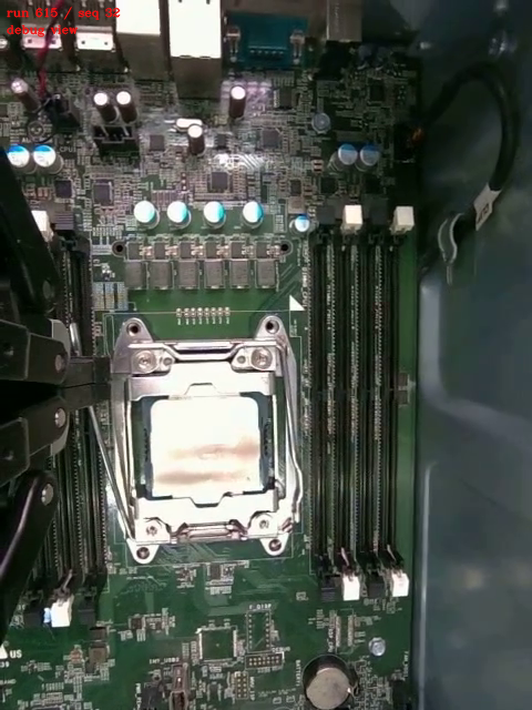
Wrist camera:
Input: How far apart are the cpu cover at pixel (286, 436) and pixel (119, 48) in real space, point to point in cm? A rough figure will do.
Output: ~16 cm
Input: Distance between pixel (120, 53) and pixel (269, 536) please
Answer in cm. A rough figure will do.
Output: ~19 cm
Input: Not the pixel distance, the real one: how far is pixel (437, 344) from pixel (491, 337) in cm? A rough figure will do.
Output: ~4 cm
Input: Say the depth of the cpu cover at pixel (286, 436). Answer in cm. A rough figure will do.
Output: ~18 cm
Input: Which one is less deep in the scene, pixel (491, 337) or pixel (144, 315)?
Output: pixel (491, 337)
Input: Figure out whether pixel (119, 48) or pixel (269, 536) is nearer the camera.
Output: pixel (119, 48)
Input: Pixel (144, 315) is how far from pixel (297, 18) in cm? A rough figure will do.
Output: ~12 cm
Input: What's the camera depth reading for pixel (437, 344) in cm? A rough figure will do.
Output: ~18 cm
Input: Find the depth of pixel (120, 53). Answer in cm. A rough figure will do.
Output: ~16 cm
